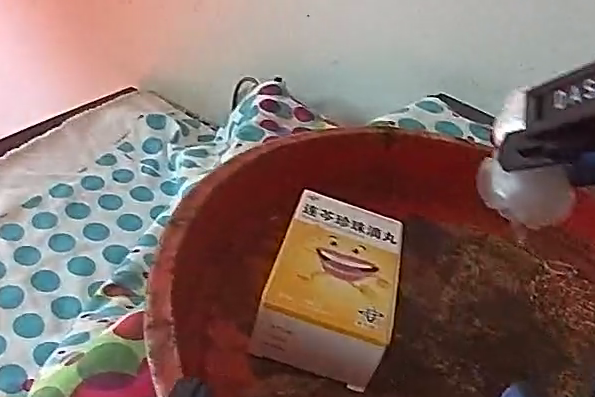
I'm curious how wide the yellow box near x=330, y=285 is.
5.3 centimetres
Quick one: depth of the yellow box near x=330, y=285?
24.8 centimetres
